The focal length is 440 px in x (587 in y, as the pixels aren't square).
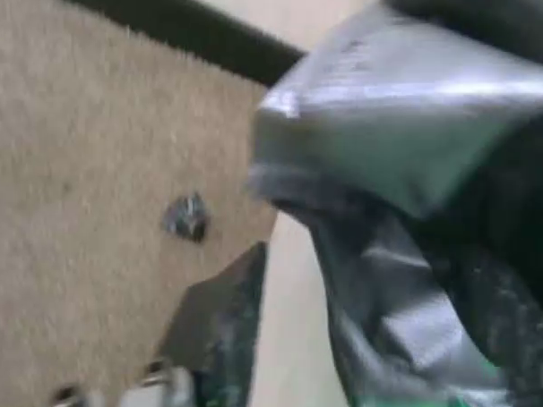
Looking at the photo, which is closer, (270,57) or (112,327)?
(112,327)

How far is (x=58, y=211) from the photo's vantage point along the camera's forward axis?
382mm

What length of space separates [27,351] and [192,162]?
199mm

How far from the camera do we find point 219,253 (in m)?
0.420

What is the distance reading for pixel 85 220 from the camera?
15.22 inches

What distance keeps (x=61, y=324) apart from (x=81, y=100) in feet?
0.593

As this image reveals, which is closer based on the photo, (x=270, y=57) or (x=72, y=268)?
(x=72, y=268)

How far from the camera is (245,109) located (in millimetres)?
535

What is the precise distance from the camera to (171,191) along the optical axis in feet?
1.428

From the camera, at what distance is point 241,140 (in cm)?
50.7

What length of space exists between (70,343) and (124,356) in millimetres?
36

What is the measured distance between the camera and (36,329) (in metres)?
0.328

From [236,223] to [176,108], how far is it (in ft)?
0.397

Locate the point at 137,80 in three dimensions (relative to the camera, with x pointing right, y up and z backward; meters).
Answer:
(-0.139, 0.097, -0.491)

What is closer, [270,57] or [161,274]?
[161,274]

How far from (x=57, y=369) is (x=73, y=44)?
0.269m

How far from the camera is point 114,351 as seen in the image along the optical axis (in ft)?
1.112

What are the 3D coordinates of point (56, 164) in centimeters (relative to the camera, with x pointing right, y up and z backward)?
(-18.1, 2.4, -40.4)

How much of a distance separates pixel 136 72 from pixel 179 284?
0.662 ft

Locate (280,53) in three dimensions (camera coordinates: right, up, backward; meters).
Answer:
(0.013, 0.138, -0.549)

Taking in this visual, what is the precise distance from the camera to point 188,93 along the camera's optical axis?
511 mm
